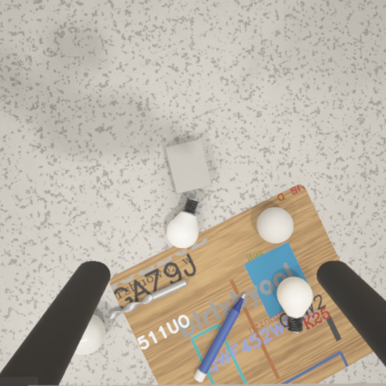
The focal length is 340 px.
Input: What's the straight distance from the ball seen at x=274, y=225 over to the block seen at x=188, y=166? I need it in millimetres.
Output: Approximately 110 mm
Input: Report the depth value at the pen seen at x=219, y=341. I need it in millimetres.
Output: Approximately 379 mm
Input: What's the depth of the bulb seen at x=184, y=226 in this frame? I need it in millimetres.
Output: Approximately 357 mm
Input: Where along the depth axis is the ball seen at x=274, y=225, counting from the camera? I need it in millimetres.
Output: Approximately 360 mm
